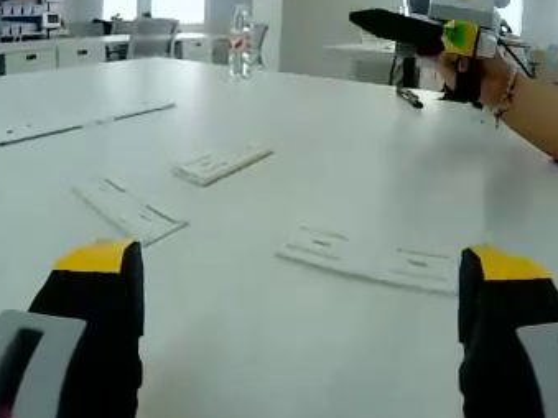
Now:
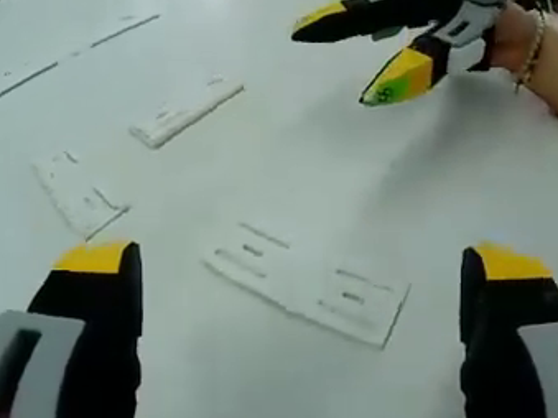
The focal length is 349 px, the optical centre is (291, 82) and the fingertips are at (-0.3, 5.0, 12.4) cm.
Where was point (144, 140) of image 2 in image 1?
[191, 180]
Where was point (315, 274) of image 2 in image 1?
[380, 253]
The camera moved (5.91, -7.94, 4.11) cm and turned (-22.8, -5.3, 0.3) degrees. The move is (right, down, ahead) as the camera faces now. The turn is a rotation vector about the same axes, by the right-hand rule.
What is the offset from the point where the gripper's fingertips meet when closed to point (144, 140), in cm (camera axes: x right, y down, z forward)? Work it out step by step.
In image 1: (191, 180)
Lens distortion: large, but it mostly cancels out here
With the camera's turn undone = (191, 180) rotated by (22.8, 5.3, -0.3) degrees = (228, 38)
Disparity in y = 38 - 140 = -102 px
Pixels from centre = 38 - 82 = -44 px
Depth = (focal length * move down - pixels from centre * move ahead) / disparity = (349 * (-7.94) - (-44) * 4.11) / (-102) = (-2771.06 - (-180.84)) / (-102) = -2590.22 / (-102) = 25.4 cm
Right of the camera ≈ -11.6 cm
Down from the camera ≈ 4.5 cm
Offset = (right, down, depth) - fingertips = (-11.6, 4.5, 25.4) - (-0.3, 5.0, 12.4) = (-11.3, -0.5, 13.0) cm
Between the fingers? no
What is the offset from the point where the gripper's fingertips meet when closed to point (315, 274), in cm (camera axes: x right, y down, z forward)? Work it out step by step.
In image 1: (380, 253)
Lens distortion: large, but it mostly cancels out here
With the camera's turn undone = (380, 253) rotated by (22.8, 5.3, -0.3) degrees = (405, 104)
Disparity in y = 104 - 274 = -170 px
Pixels from centre = 104 - 82 = 22 px
Depth = (focal length * move down - pixels from centre * move ahead) / disparity = (349 * (-7.94) - 22 * 4.11) / (-170) = (-2771.06 - 90.42) / (-170) = -2861.48 / (-170) = 16.8 cm
Right of the camera ≈ 1.3 cm
Down from the camera ≈ 10.3 cm
Offset = (right, down, depth) - fingertips = (1.3, 10.3, 16.8) - (-0.3, 5.0, 12.4) = (1.6, 5.3, 4.4) cm
Between the fingers? no
